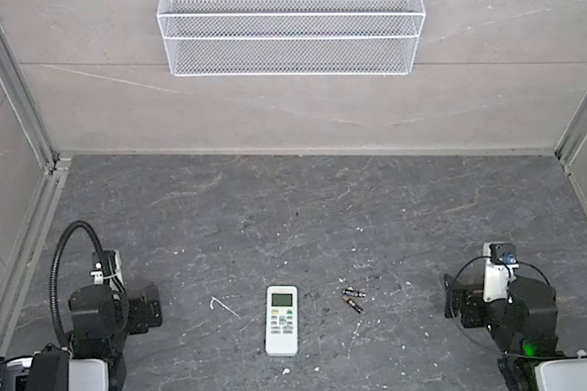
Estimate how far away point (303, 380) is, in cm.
90.1
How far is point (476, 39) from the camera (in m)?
1.047
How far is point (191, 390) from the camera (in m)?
0.893
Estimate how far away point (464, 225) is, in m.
1.111
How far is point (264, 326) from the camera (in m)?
0.949
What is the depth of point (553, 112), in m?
1.191
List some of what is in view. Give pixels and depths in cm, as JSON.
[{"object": "white wire mesh basket", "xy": [226, 34], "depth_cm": 89.6}]
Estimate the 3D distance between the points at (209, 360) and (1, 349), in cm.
37.3
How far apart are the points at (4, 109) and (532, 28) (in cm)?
104.8
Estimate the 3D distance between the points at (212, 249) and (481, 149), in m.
0.674
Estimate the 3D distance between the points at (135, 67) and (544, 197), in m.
0.897
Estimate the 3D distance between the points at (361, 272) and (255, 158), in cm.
36.7
